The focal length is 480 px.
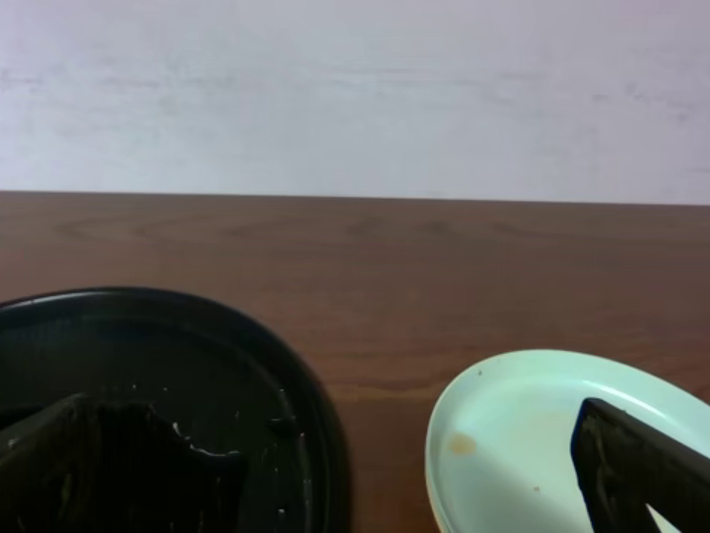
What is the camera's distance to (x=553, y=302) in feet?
1.412

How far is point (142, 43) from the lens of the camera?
1.679ft

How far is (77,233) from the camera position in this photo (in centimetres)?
50.4

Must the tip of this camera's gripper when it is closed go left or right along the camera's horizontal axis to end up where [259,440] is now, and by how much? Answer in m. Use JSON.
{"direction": "left", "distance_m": 0.053}

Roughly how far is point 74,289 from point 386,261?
0.922 ft

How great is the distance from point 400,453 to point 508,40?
0.455 metres

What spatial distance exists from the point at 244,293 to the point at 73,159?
1.111 feet

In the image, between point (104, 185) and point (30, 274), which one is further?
point (104, 185)

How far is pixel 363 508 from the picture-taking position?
0.835ft

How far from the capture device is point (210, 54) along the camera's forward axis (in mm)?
519

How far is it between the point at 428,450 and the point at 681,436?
0.512 ft

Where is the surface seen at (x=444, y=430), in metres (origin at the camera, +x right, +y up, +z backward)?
(0.050, -0.093, -0.276)

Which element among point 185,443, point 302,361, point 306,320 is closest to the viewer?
point 185,443

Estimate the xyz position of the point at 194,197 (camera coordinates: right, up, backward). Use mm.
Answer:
(-203, 87, -595)

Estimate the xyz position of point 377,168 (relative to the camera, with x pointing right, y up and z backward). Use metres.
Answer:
(0.027, 0.121, -0.594)

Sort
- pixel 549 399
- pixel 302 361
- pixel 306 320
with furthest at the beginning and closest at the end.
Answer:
pixel 306 320 > pixel 302 361 > pixel 549 399

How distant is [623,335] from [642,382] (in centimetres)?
9.7

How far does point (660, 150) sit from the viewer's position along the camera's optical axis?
0.606 m

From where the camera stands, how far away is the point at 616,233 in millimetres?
558

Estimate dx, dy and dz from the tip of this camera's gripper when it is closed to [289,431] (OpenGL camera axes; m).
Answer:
(-0.035, -0.067, -0.198)

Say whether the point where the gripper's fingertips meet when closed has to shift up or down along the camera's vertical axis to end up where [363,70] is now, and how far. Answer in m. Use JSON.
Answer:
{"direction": "up", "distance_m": 0.253}

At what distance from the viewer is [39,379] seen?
0.318 meters

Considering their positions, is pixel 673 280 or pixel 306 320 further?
pixel 673 280

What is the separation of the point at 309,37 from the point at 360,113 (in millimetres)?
98

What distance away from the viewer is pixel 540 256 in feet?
1.648

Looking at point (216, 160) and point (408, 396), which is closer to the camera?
point (408, 396)

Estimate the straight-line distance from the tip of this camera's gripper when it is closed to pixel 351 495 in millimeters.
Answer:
188
